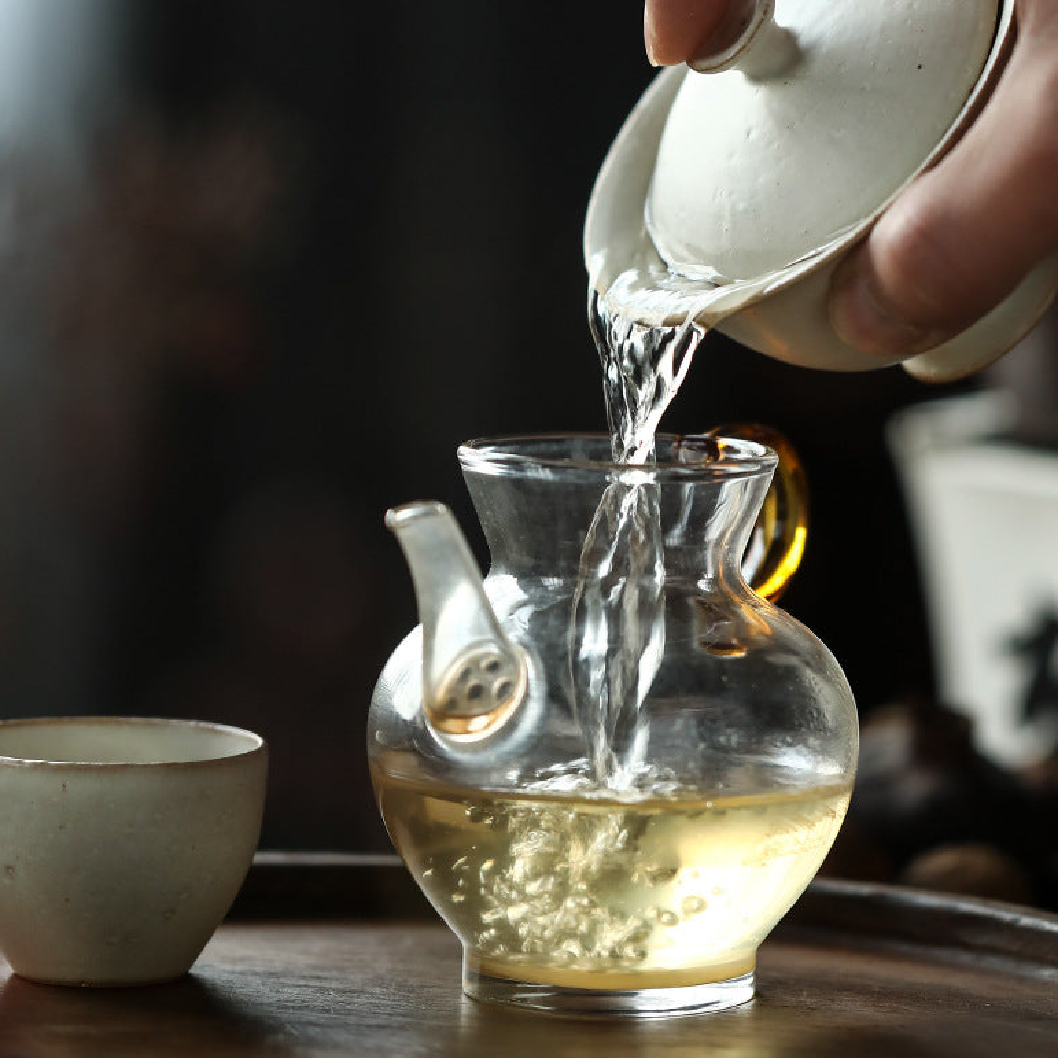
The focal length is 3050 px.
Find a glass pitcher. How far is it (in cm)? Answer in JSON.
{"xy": [611, 723], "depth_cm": 55.3}
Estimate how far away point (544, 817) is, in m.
0.547
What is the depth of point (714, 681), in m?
0.560
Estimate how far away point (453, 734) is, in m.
0.554
